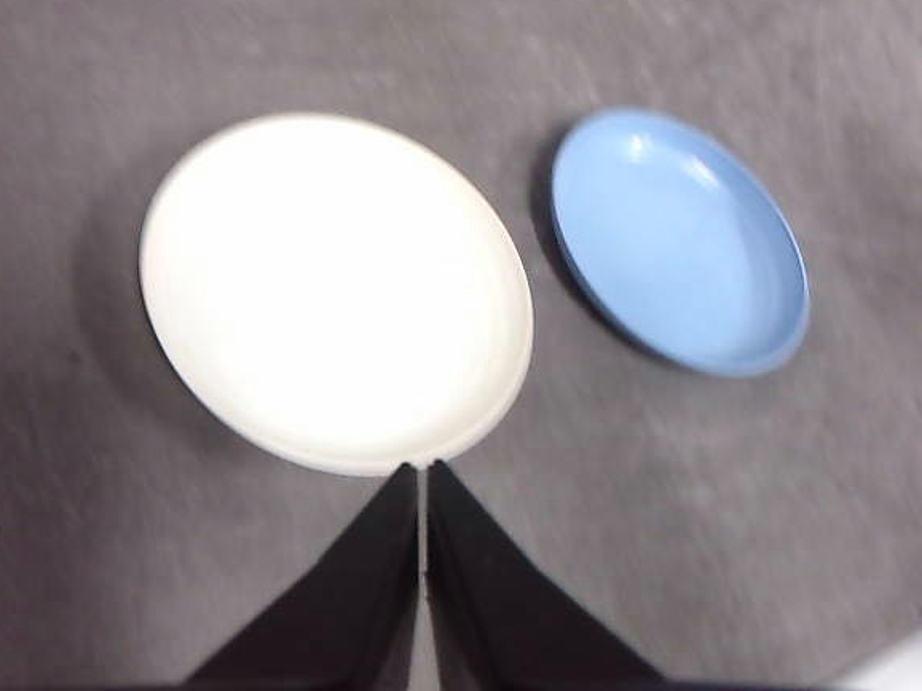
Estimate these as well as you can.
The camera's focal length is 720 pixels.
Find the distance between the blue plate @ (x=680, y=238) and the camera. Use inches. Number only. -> 19.9
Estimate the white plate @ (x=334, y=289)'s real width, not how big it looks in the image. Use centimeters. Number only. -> 20.4
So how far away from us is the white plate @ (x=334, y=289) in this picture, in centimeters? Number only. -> 38.8
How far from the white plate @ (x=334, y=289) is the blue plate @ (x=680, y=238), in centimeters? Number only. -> 25.9
